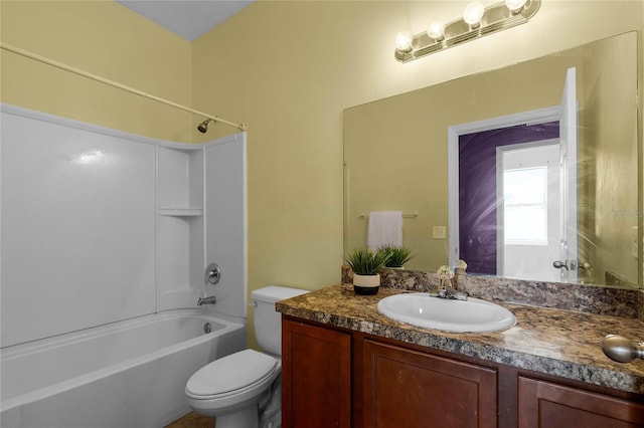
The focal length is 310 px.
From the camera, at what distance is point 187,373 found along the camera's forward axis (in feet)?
6.32

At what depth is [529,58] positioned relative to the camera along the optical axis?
1310mm

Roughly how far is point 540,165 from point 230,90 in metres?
2.17

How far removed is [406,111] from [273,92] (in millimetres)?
1030

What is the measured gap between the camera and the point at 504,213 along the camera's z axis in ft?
4.45

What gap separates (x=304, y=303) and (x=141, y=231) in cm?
176

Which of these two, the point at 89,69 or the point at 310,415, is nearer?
the point at 310,415

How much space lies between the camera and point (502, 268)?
52.7 inches

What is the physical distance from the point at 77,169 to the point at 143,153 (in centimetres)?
46

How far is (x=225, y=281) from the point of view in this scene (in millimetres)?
2469

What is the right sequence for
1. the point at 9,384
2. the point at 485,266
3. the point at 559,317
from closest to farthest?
the point at 559,317
the point at 485,266
the point at 9,384

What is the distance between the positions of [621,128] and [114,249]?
2879 millimetres

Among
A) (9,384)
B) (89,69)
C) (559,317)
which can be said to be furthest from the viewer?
(89,69)

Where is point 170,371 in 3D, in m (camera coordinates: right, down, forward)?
(-0.89, 0.92, 1.84)

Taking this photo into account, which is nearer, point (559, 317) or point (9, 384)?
point (559, 317)

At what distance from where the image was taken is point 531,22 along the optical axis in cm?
131

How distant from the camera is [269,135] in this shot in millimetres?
2229

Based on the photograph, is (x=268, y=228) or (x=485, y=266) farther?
(x=268, y=228)

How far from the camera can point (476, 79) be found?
55.8 inches

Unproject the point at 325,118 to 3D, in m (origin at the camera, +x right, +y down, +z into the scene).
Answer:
(0.02, -0.59, 1.92)

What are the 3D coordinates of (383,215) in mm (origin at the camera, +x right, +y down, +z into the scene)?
(329, 8, 1675)

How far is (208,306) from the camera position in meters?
2.60

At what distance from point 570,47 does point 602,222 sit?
689 mm
